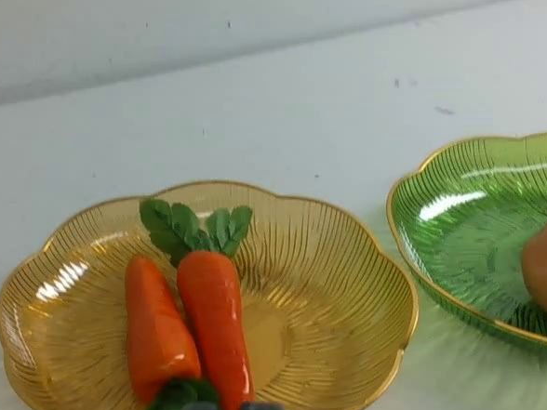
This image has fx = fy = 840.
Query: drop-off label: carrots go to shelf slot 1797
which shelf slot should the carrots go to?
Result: they should go to shelf slot 1797.
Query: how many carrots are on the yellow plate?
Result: there are two carrots on it.
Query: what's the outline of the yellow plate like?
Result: rounded with a wavy, scalloped edge
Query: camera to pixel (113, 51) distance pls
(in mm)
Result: 809 mm
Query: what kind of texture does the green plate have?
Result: fine ridges running in from the rim
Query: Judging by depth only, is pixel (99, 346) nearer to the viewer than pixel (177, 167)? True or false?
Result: true
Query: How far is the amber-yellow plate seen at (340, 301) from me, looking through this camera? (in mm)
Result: 539 mm
